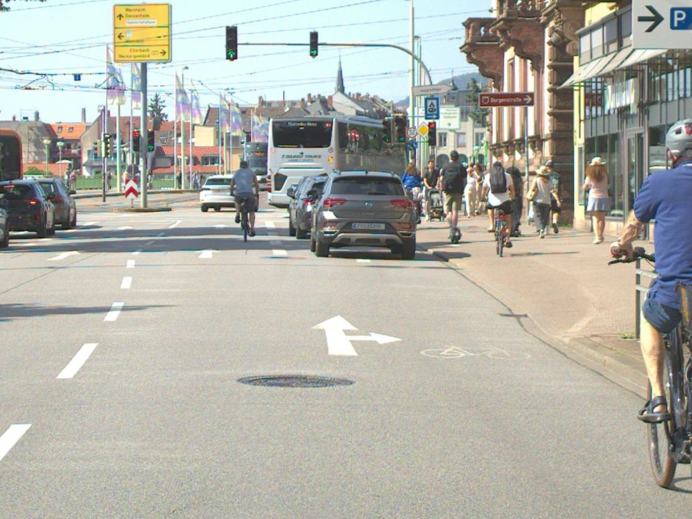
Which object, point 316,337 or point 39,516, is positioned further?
point 316,337

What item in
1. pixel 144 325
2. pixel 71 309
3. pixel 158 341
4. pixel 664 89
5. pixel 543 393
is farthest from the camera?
pixel 664 89

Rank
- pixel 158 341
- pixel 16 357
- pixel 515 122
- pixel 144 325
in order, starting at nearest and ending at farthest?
pixel 16 357, pixel 158 341, pixel 144 325, pixel 515 122

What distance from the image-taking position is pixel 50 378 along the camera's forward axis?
51.4ft

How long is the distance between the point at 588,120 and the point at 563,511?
159ft

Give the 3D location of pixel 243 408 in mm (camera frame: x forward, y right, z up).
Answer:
(13705, -650, -934)

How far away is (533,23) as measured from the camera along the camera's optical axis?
59.4 m

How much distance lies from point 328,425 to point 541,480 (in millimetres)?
2178

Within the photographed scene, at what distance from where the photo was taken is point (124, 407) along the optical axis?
13571 millimetres

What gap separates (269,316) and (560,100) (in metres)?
39.8

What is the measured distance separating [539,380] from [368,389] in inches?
69.5

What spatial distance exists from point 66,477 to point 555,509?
2387mm

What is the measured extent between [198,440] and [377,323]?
10.1m

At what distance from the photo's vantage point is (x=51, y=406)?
13685 millimetres

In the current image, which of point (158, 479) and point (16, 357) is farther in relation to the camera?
point (16, 357)

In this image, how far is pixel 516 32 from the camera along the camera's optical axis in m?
69.0

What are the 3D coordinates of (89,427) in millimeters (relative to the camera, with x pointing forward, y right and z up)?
(12571, -1483, -970)

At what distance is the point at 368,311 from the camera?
76.8 feet

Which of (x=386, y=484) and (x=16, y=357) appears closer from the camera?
(x=386, y=484)

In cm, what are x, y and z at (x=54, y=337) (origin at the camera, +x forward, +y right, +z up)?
(1928, -259, -70)

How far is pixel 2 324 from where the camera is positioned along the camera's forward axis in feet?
68.6

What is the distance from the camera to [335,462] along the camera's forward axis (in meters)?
11.2

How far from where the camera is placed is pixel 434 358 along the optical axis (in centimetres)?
1793
